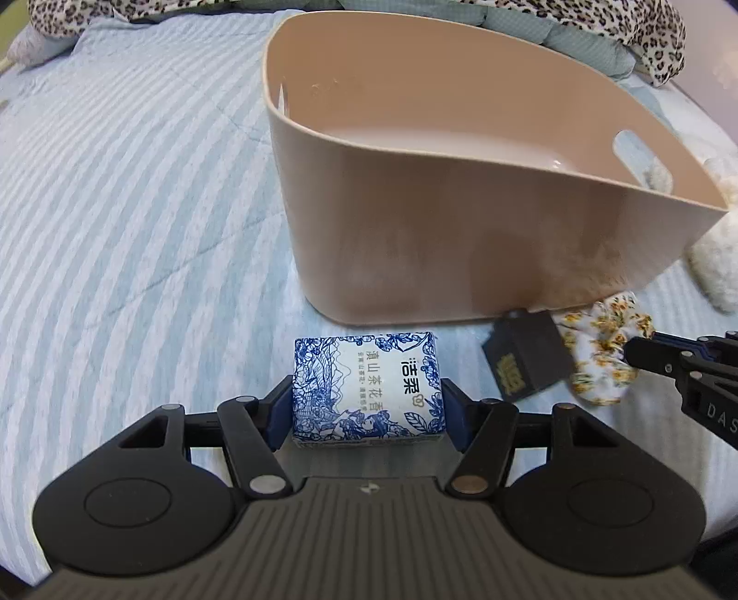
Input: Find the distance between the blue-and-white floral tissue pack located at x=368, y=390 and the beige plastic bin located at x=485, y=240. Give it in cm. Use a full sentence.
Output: As the crow flies, the blue-and-white floral tissue pack located at x=368, y=390 to the beige plastic bin located at x=485, y=240 is 7.1 cm.
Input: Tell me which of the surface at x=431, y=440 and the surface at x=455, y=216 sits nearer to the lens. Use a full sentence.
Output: Checking the surface at x=431, y=440 against the surface at x=455, y=216, the one with less depth is the surface at x=455, y=216.
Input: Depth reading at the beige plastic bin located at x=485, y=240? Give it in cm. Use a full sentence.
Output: The z-distance from the camera to the beige plastic bin located at x=485, y=240 is 11.5 cm.
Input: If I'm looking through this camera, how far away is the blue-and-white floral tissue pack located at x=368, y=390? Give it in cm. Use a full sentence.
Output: The camera depth at the blue-and-white floral tissue pack located at x=368, y=390 is 13.1 cm.
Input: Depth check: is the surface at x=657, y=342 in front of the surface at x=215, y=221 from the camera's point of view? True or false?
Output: True
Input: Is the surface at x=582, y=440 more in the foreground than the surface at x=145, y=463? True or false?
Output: False
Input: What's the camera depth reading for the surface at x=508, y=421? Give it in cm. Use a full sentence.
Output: The z-distance from the camera to the surface at x=508, y=421 is 8.5 cm.
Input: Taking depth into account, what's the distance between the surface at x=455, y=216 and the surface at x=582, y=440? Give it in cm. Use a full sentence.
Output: Measured in 3D, the distance from the surface at x=455, y=216 to the surface at x=582, y=440 is 7.7 cm.
